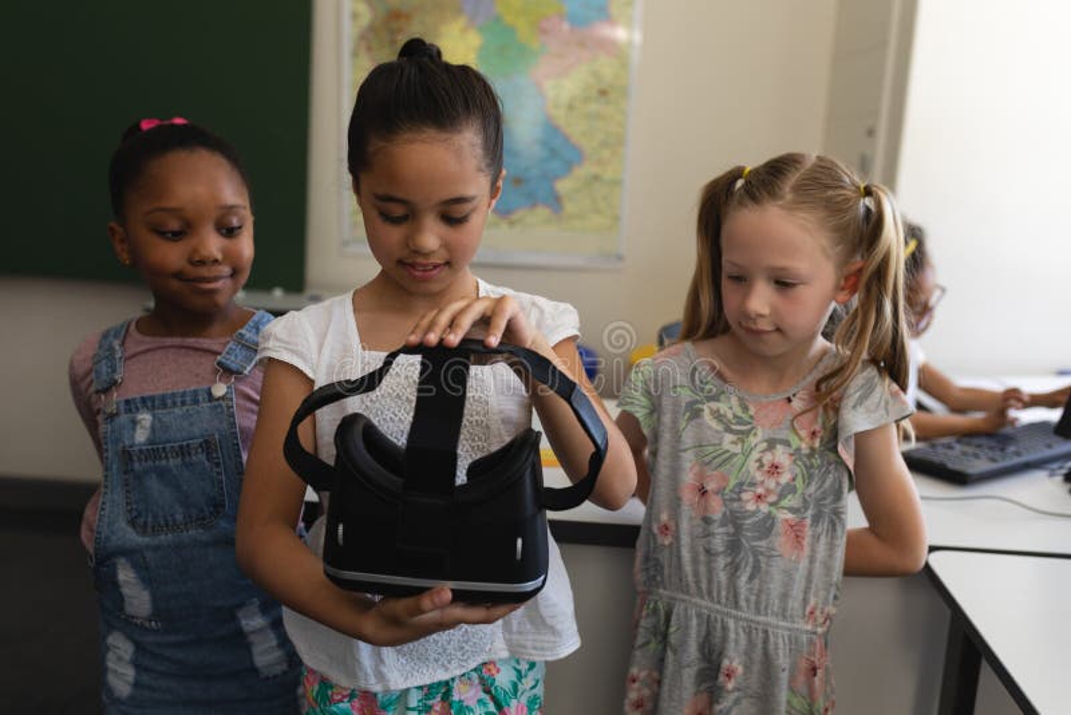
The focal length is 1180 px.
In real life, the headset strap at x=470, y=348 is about 23.9 centimetres long.
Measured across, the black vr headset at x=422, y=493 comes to 18.8 centimetres.
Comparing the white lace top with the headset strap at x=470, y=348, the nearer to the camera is the headset strap.
